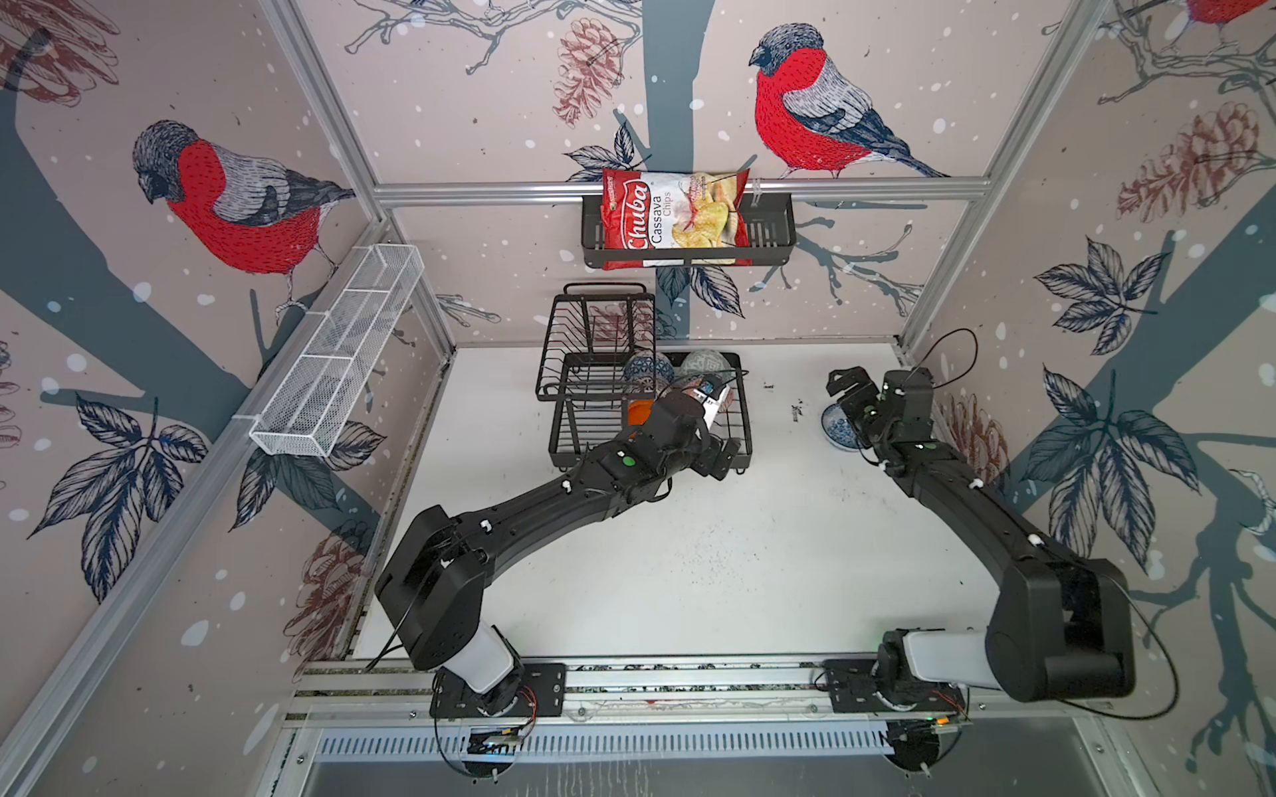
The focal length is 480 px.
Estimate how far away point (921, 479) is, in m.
0.60
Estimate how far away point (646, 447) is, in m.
0.62
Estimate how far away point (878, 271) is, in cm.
115.1
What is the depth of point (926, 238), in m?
1.08
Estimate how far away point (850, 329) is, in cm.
127.1
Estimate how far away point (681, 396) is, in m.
0.64
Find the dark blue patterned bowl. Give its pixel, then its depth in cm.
(649, 368), 114.0 cm
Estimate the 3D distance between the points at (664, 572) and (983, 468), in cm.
70.2
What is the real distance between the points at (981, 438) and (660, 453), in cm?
78.7
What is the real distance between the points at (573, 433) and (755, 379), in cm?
49.2
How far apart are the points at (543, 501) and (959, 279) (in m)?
1.07
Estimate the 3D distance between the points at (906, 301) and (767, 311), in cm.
34.3
